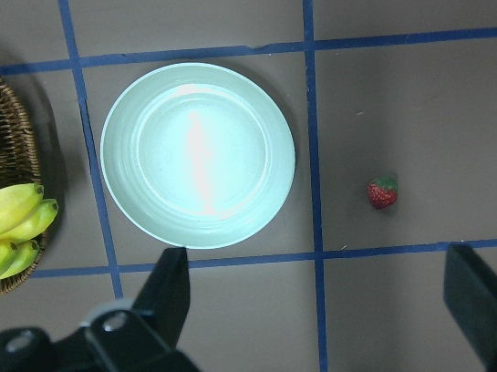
[INFO] forward reach from fingertips to the small red strawberry at (382, 189): 29 centimetres
[INFO] the small red strawberry at (382, 189) sideways distance from gripper: 8 centimetres right
[INFO] depth at the plate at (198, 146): 45 centimetres
[INFO] the plate horizontal offset from tool tip: 11 centimetres left
